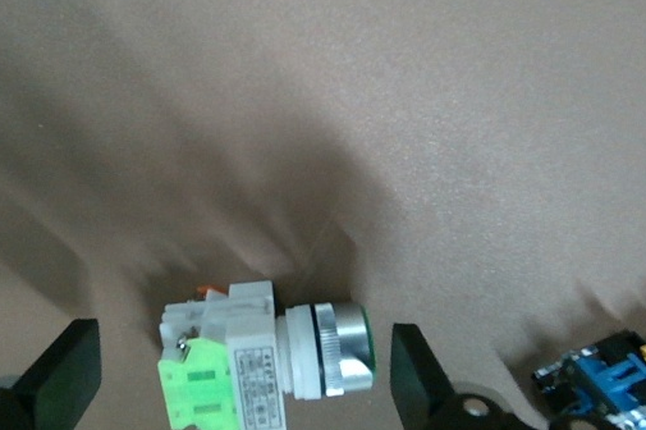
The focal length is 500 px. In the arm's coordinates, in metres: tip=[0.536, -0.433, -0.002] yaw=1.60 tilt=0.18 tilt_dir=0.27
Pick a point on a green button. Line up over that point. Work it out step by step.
Green button: pixel (261, 358)
Going straight down, the gripper lands at: (246, 353)
Offset right in the image ~ 0.005 m
Offset up in the image ~ 0.015 m
Image right, in the arm's axes = (cos(yaw), sin(yaw)) = (cos(1.60), sin(1.60)) = (-0.029, 1.000)
Image up, in the arm's axes = (-sin(yaw), cos(yaw)) = (-1.000, -0.029)
Move = offset right * image right + offset up * image up = 0.005 * (-0.029, 1.000) + 0.015 * (-1.000, -0.029) = (-0.015, 0.005) m
Goal = tip + move = (0.536, -0.433) + (-0.015, 0.005) = (0.521, -0.428) m
Length of the move = sqrt((-0.015)**2 + 0.005**2) = 0.016 m
Lined up to begin with (within 0.02 m)? 0.016 < 0.02, so yes
